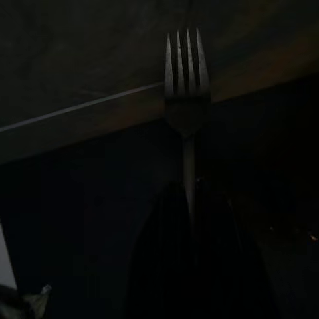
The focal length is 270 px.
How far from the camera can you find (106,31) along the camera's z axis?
21.2 cm

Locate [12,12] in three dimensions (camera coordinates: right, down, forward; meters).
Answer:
(-0.090, -0.090, 0.169)

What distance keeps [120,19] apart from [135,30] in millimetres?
20

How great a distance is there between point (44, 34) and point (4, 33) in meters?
0.025

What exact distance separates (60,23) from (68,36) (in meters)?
0.016

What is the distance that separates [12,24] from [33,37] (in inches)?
0.77

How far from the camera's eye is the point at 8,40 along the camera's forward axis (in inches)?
7.65

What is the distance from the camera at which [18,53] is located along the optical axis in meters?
0.212

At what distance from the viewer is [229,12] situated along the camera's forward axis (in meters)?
0.227

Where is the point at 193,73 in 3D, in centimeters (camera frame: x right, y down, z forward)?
(1.8, -4.6, 14.4)

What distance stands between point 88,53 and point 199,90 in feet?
0.492

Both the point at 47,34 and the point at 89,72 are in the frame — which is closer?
the point at 47,34

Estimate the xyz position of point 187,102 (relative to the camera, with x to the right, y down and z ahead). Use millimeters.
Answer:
(13, -26, 122)

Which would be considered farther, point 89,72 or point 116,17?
point 89,72

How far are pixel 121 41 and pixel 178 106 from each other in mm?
138

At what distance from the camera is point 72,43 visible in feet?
0.716

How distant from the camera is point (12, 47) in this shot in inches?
8.03

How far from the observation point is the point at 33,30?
190mm

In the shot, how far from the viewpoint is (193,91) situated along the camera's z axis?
0.126 metres
